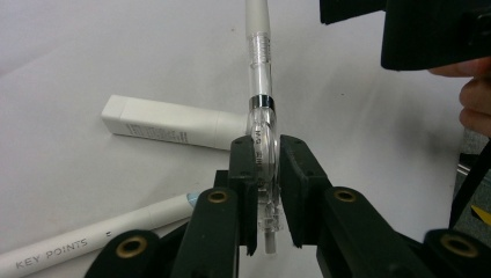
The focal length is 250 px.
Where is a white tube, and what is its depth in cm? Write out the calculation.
Pixel: (138, 118)
Endpoints: (171, 140), (176, 104)
Span in the image = √((176 - 171)² + (140 - 104)²) = 36 px
Real span ≈ 2.4 cm
Depth = focal length · real span / span in the image = 250 · 2.4 / 36 = 16.7 cm
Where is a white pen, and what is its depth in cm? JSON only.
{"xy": [24, 261], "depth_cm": 11.6}
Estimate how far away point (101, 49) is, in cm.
20.9
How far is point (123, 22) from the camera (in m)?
0.231
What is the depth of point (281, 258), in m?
0.139
